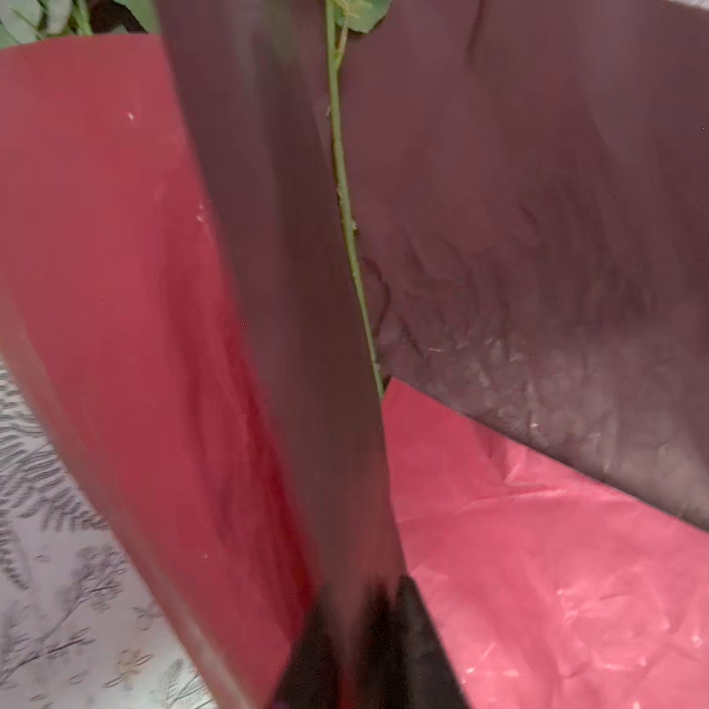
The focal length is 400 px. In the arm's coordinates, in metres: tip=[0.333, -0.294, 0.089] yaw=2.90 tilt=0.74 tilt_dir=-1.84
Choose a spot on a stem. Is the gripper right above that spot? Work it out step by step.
Stem: at (333, 49)
Spot straight below the gripper: (362, 551)
Offset right in the picture: about -0.017 m
Offset up in the picture: about 0.246 m
Picture right, in the arm's axes = (cos(yaw), sin(yaw)) = (cos(2.90), sin(2.90)) = (-0.971, 0.239)
Picture up, in the arm's axes = (-sin(yaw), cos(yaw)) = (-0.239, -0.971)
Move = offset right * picture right + offset up * picture up = -0.017 * (-0.971, 0.239) + 0.246 * (-0.239, -0.971) = (-0.042, -0.243) m
Target = tip + move = (0.333, -0.294) + (-0.042, -0.243) = (0.291, -0.537) m
Distance to move = sqrt((-0.042)^2 + (-0.243)^2) = 0.247 m
Lined up (within 0.02 m)? 0.247 >= 0.02, so no
